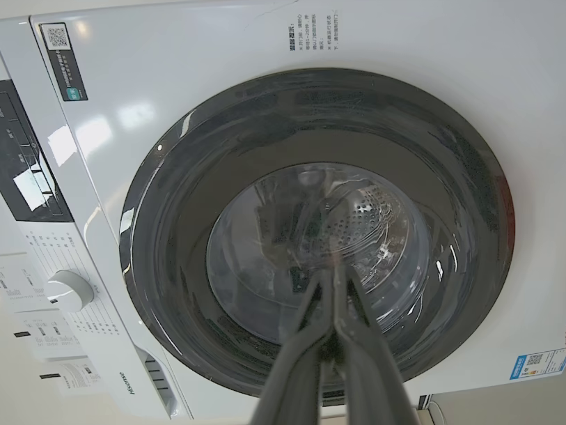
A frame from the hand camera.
The image puts the spot at (142, 18) at a depth of 36 centimeters.
The spot at (104, 43) sits 37 centimeters from the camera.
The depth of the spot at (145, 75) is 38 centimeters.
By my estimate, the spot at (349, 134) is 38 centimeters from the camera.
The actual distance between the spot at (349, 134) and the spot at (52, 104) is close to 32 centimeters.
The distance from the spot at (142, 18) to the spot at (145, 75) is 5 centimeters.
